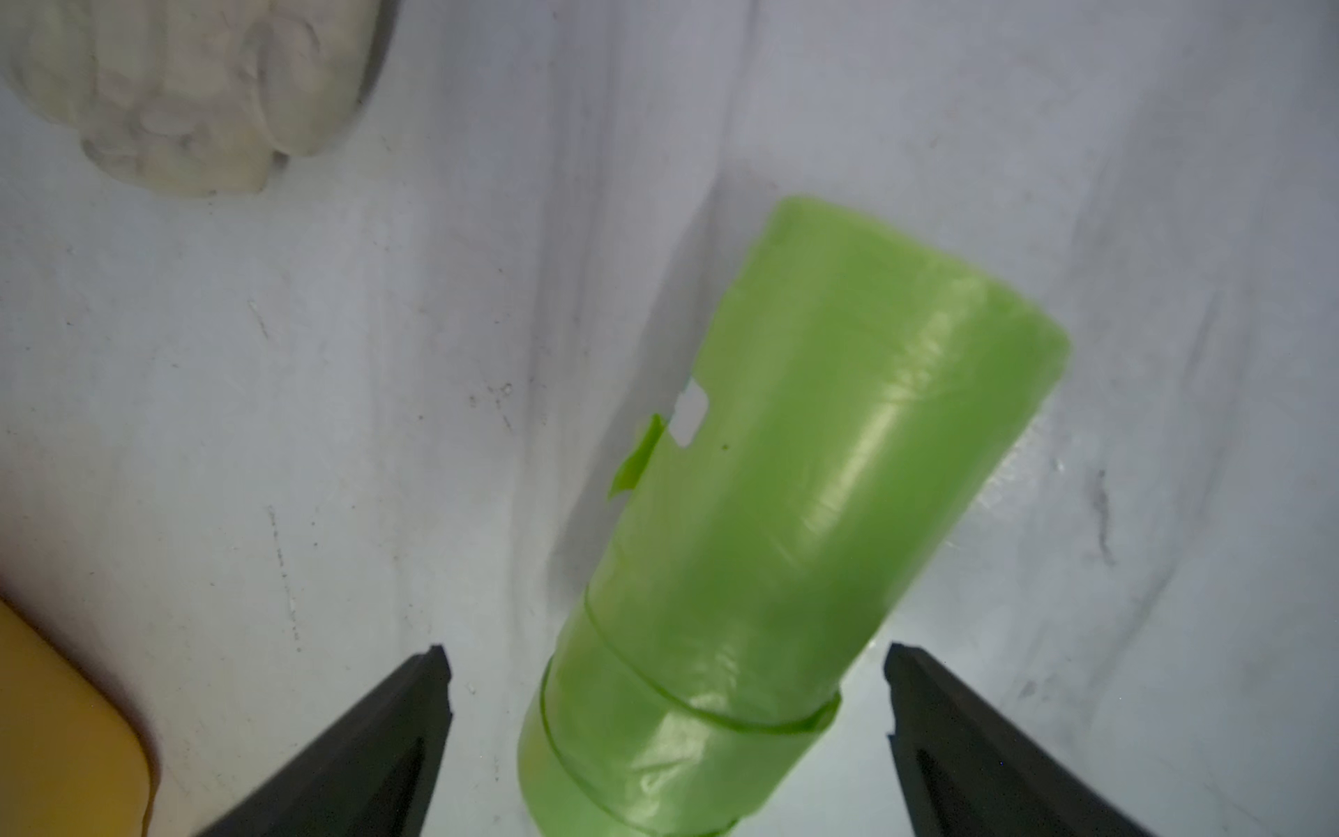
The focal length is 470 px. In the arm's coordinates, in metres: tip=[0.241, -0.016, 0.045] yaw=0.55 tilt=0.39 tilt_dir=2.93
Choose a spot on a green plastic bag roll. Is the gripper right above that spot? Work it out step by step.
Green plastic bag roll: at (876, 370)
Spot straight below the gripper: (664, 677)
Gap right in the image ≈ 0.032 m
Gap up in the image ≈ 0.060 m
Image right, in the arm's axes = (cos(yaw), sin(yaw)) = (cos(0.55), sin(0.55)) = (0.853, 0.523)
Image up, in the arm's axes = (-sin(yaw), cos(yaw)) = (-0.523, 0.853)
Move = gap right * image right + gap up * image up = 0.032 * (0.853, 0.523) + 0.060 * (-0.523, 0.853) = (-0.004, 0.068) m
Target = tip + move = (0.241, -0.016) + (-0.004, 0.068) = (0.237, 0.052) m
Distance to move = sqrt((-0.004)^2 + 0.068^2) = 0.068 m
Lined up (within 0.02 m)? 0.068 >= 0.02, so no
